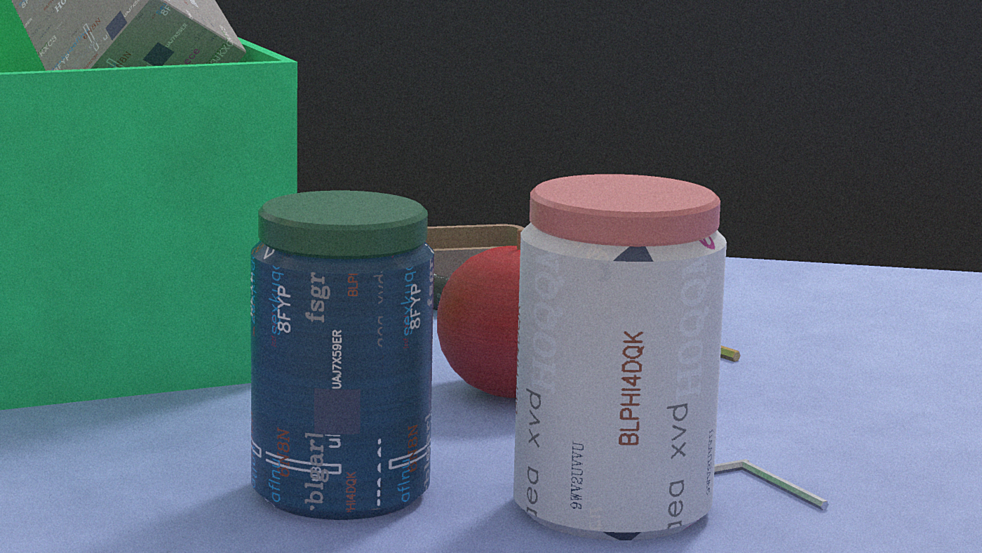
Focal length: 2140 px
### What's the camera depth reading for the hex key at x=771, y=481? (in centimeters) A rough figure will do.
Looks like 100 centimetres.

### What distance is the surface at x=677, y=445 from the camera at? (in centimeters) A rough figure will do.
About 92 centimetres.

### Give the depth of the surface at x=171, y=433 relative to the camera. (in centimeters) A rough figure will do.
Depth: 105 centimetres.

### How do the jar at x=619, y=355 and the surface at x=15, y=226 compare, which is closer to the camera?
The jar at x=619, y=355, I think.

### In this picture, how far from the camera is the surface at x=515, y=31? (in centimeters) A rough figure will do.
The surface at x=515, y=31 sits about 159 centimetres away.

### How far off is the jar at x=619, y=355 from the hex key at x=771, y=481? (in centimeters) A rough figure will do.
14 centimetres or so.

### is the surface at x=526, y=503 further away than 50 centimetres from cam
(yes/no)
yes

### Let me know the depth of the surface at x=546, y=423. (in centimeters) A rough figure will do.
About 92 centimetres.

